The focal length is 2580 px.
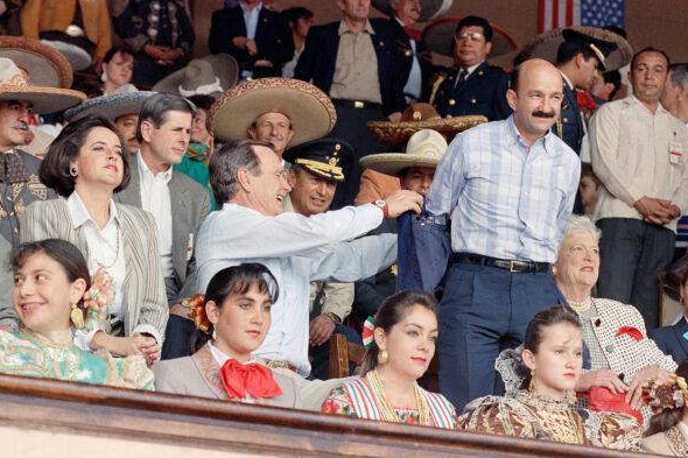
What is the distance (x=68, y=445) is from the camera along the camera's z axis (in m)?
5.94

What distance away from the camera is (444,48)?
626 inches

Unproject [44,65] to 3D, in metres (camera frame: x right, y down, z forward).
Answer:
(-1.35, -0.74, 11.64)

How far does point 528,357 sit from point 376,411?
98 centimetres

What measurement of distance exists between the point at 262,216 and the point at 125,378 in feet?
4.88

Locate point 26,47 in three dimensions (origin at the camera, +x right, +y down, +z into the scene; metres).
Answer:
(-1.41, -0.80, 11.41)

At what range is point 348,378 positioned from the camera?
818cm

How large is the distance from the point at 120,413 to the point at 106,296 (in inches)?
62.1

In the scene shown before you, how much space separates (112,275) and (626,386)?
197cm

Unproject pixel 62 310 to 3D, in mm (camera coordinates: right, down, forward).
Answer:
(-786, 228, 7203)

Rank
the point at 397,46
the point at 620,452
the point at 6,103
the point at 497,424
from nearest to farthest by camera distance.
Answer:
the point at 620,452 → the point at 497,424 → the point at 6,103 → the point at 397,46

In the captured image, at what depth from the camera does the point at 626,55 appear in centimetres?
1530

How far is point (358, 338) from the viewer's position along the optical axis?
1059cm

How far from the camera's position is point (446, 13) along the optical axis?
706 inches

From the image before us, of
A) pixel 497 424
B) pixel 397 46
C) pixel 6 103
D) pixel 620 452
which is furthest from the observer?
pixel 397 46

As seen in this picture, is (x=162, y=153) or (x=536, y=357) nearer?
(x=536, y=357)

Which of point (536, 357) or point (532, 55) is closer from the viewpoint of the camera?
point (536, 357)

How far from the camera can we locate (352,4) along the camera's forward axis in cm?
1459

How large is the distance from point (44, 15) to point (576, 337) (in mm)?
7125

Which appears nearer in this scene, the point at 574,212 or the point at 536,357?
the point at 536,357

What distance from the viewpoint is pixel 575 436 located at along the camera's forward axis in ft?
26.6

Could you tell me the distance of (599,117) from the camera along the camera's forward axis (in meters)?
13.0

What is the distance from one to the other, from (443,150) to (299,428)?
5.35 meters
